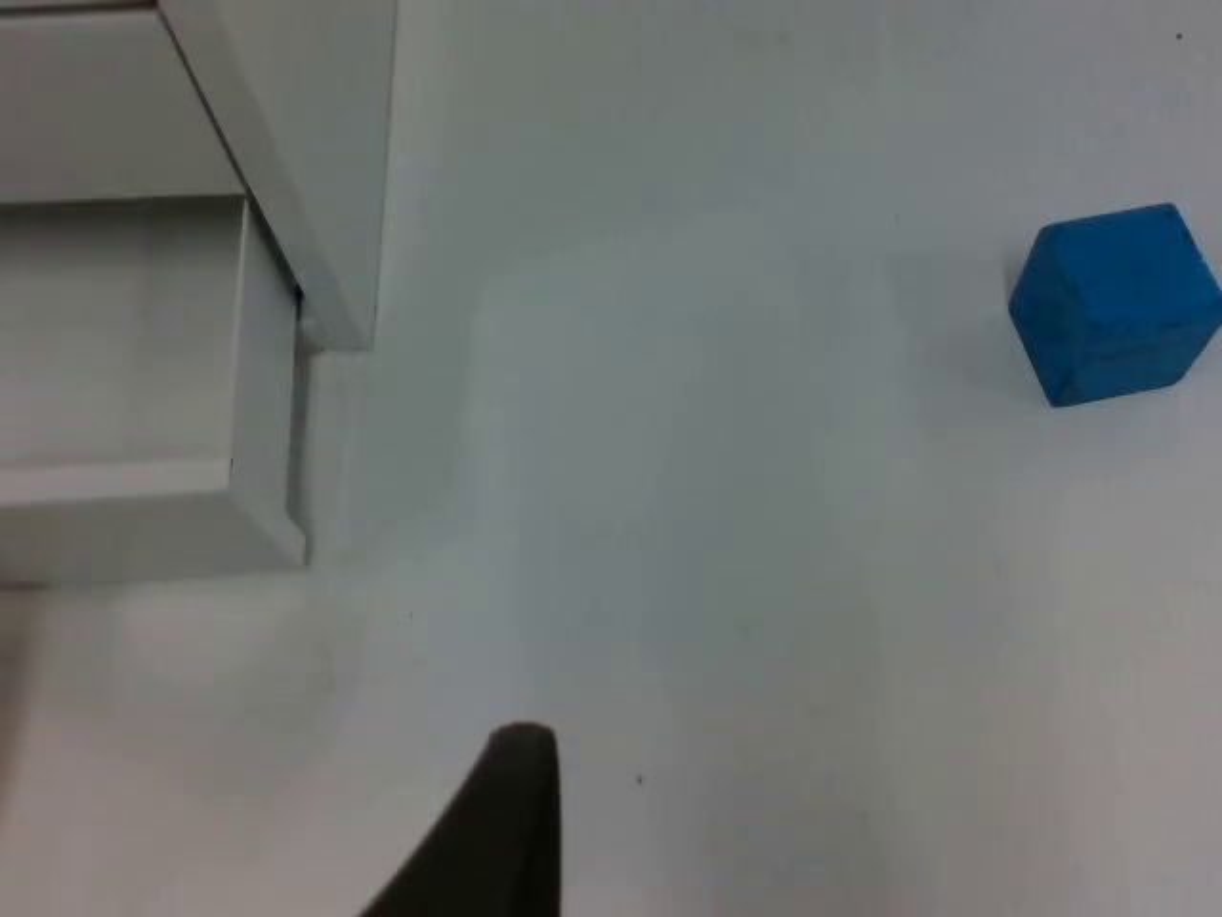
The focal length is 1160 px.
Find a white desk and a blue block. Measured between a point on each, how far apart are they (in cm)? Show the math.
White desk: pixel (764, 480), depth ≈ 43.7 cm
Blue block: pixel (1117, 304), depth ≈ 40.1 cm
Difference in the image plane ≈ 13.0 cm
Depth difference = 43.7 - 40.1 = 3.6 cm
Total distance = √(difference in the image plane² + depth difference²) = √(13.0² + 3.6²) = 13.5 cm
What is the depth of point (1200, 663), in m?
0.399
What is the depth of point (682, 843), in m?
0.381
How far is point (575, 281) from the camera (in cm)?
48.1
